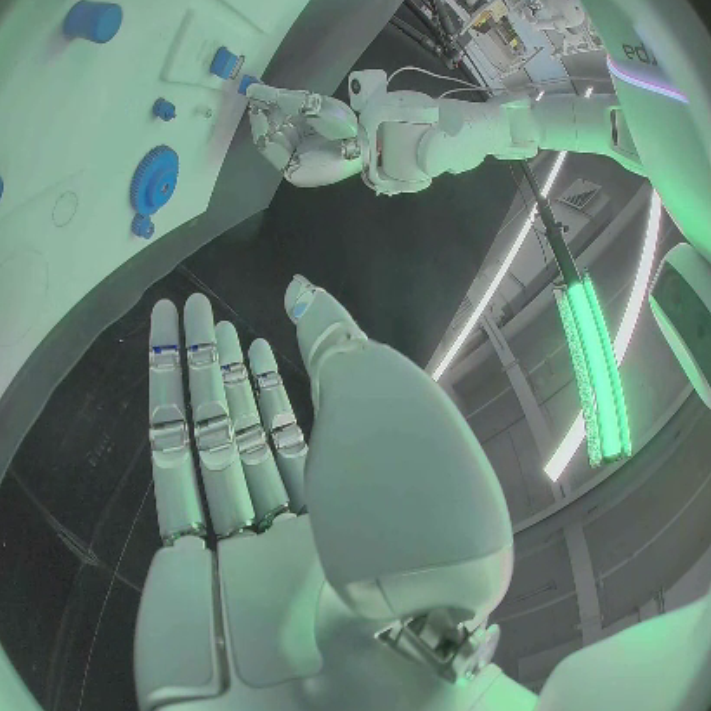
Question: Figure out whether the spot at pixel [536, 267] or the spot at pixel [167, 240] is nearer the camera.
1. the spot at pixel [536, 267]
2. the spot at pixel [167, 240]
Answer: 2

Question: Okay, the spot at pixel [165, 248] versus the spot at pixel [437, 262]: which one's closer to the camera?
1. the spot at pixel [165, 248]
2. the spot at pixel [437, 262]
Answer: 1

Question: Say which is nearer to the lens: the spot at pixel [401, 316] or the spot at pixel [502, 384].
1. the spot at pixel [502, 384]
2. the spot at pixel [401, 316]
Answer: 2

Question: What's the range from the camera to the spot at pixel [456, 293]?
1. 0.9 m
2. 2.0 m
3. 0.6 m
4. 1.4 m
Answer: 4

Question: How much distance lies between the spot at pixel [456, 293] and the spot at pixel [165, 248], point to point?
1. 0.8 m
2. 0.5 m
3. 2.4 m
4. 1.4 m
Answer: 4

